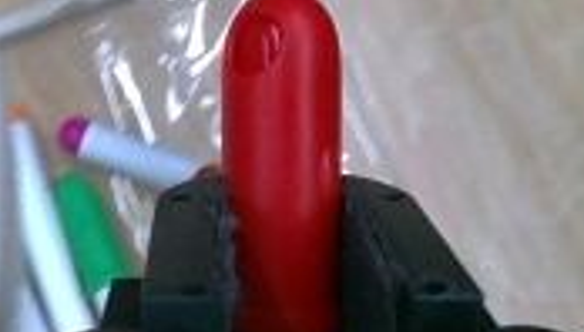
Q: What's the depth to the red marker at pixel (x=283, y=169) (cm)? Roughly is fine.
A: 10 centimetres.
Q: What's the depth to the point at (x=283, y=189) (cm)? Roughly is fine.
A: 10 centimetres.
Q: What's the depth to the point at (x=538, y=162) (cm)? Roughly is fine.
A: 32 centimetres.
Q: What's the depth to the point at (x=434, y=135) (cm)? Roughly is fine.
A: 31 centimetres.
Q: What's the depth to the point at (x=498, y=286) (cm)? Roughly is fine.
A: 30 centimetres.
Q: What's the depth to the point at (x=45, y=108) (cm)? Roughly is fine.
A: 27 centimetres.
Q: Can you tell how far the point at (x=75, y=92) is from the camera (cm)? Roughly is fine.
A: 28 centimetres.
